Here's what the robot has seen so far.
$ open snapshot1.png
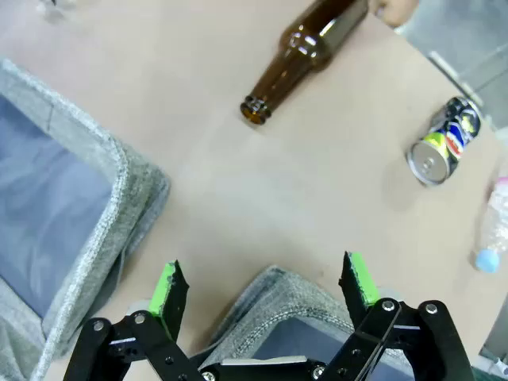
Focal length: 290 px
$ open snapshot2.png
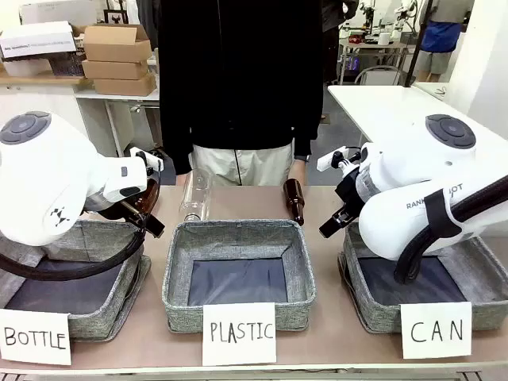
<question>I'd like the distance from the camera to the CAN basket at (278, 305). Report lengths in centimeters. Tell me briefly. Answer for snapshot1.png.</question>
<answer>That's 16.4 cm.</answer>
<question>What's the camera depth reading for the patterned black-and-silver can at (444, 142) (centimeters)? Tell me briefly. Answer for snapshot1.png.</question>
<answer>I'd say 23.9 cm.</answer>
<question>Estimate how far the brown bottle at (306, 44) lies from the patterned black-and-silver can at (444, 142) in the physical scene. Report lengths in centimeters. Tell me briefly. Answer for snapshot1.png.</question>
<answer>They're about 16.3 cm apart.</answer>
